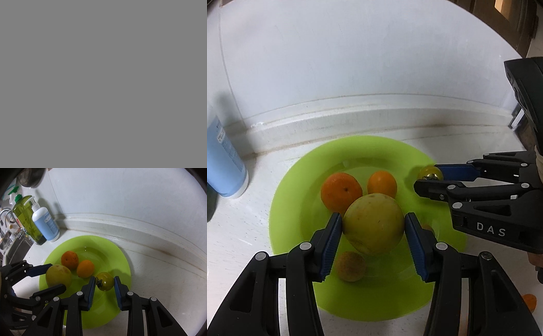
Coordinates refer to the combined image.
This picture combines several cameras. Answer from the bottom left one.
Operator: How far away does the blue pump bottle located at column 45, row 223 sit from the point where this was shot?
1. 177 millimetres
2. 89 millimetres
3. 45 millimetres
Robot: 1
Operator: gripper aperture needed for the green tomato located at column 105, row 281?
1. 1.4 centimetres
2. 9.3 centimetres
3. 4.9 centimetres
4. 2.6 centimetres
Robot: 4
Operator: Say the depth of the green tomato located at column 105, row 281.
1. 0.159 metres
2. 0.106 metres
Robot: 2
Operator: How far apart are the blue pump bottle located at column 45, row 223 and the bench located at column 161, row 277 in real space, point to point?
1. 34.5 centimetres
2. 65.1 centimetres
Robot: 1
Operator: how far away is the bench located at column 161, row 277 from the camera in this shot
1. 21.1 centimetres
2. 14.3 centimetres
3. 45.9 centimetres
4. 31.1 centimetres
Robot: 2
